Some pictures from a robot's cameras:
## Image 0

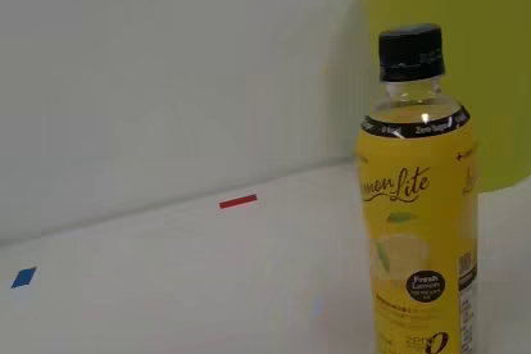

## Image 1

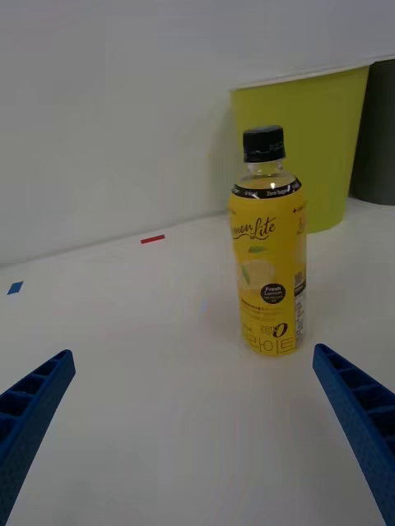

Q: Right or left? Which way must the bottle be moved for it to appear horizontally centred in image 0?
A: left
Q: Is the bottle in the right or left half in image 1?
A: right
